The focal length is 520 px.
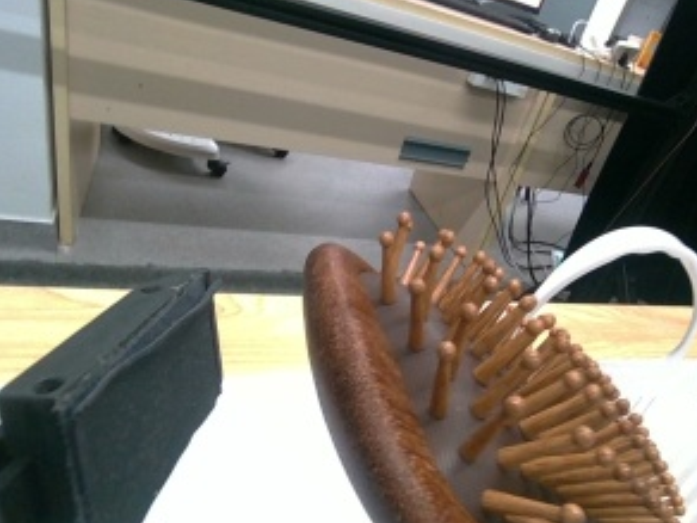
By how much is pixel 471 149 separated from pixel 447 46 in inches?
21.99

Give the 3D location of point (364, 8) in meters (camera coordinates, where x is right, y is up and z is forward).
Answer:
(0.035, 0.548, 1.114)

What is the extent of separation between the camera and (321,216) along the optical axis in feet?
5.733

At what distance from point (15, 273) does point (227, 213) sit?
0.573 meters

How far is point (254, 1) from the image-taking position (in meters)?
0.829

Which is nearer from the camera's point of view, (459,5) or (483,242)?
(459,5)

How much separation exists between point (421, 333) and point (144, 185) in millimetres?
1701

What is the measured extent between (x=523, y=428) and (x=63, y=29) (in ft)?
4.076

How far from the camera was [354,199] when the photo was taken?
1905 millimetres

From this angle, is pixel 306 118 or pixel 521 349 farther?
pixel 306 118

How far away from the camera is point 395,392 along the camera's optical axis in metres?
0.081

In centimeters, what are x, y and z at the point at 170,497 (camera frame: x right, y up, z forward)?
(-7.1, -9.6, 22.0)

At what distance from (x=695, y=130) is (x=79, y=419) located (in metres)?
1.387

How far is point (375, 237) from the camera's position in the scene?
1.718m

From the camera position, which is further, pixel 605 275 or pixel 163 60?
pixel 605 275

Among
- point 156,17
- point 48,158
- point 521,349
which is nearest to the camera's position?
point 521,349

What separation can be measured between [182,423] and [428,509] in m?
0.040

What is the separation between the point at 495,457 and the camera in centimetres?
8.0

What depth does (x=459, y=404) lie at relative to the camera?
0.242ft

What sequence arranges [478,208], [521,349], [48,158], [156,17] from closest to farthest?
[521,349], [156,17], [48,158], [478,208]

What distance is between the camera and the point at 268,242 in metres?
1.548

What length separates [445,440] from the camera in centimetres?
8.0

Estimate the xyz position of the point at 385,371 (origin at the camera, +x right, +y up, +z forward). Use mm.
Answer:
(6, -18, 85)
